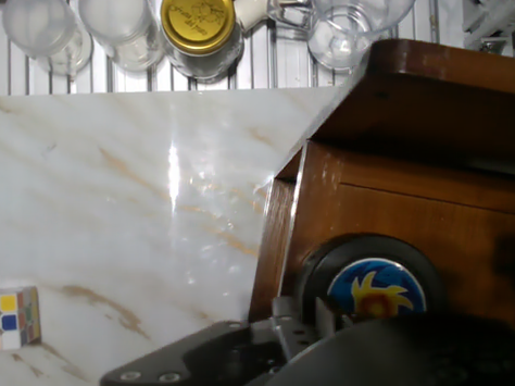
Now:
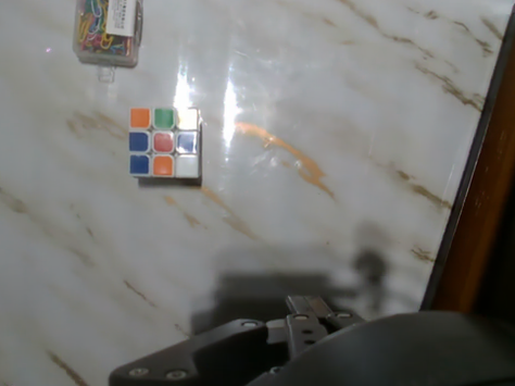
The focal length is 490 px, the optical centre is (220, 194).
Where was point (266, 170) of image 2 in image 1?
[94, 322]
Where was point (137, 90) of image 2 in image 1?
out of view
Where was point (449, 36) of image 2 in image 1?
[227, 201]
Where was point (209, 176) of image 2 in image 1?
[47, 333]
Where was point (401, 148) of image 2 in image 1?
[200, 294]
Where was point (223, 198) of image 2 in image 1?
[60, 350]
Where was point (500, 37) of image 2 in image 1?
[266, 199]
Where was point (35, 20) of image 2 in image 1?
out of view
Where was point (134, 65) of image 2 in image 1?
out of view
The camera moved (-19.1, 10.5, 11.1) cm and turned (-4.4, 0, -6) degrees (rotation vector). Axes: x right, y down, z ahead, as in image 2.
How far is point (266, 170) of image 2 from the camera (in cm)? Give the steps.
In image 1: (94, 322)
Lens distortion: small
With the camera's turn undone = (94, 322) rotated by (4.4, 0, 6) degrees = (85, 269)
Disparity in x = 85 - 266 = -181 px
Pixels from centre = 85 - 220 = -135 px
Depth = (focal length * move right - pixels from centre * move ahead) / disparity = (490 * (-19.1) - (-135) * 11.1) / (-181) = (-9359 - (-1498.5)) / (-181) = -7860.5 / (-181) = 43.4 cm
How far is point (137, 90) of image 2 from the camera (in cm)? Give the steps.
In image 1: out of view, so can't triangulate
Estimated depth: about 43.5 cm
